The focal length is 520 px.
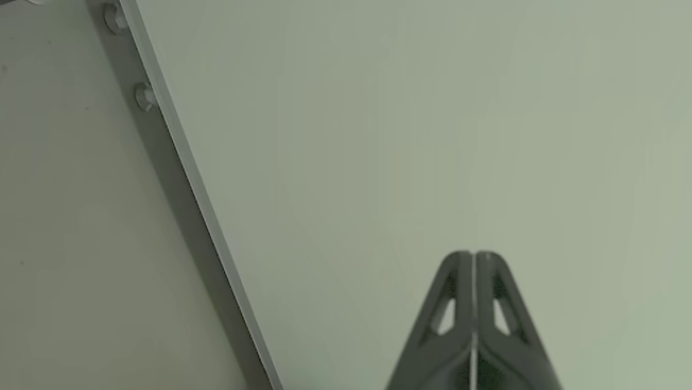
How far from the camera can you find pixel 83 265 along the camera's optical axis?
0.668 m

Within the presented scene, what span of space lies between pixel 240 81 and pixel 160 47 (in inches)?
3.91

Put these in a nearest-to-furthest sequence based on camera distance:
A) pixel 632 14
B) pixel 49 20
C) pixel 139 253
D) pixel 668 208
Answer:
pixel 632 14, pixel 668 208, pixel 49 20, pixel 139 253

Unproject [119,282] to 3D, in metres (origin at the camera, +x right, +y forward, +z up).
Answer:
(-0.284, 0.719, -0.113)

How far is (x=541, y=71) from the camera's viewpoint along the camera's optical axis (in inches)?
22.11

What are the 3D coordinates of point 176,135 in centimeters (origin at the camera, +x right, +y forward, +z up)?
(-21.3, 73.4, 7.5)

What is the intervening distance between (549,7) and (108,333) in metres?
0.649

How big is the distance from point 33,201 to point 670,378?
0.884 m

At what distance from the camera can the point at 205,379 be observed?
0.864 m

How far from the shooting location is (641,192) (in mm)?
588

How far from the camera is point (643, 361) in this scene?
2.325 feet

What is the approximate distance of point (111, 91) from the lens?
0.735 m

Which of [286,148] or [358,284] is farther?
[358,284]

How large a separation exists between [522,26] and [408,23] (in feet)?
0.412

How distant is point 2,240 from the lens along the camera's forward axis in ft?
1.901

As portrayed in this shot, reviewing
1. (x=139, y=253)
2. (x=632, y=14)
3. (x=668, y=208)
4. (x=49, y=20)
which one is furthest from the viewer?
(x=139, y=253)

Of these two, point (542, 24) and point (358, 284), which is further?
point (358, 284)

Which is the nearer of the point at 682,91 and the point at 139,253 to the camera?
the point at 682,91

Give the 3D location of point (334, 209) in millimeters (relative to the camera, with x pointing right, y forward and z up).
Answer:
(-13, 722, -21)

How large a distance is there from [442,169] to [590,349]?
37.5cm

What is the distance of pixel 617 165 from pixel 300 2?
1.353 ft

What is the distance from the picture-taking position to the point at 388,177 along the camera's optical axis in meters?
0.679

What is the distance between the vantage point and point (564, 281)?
0.680m
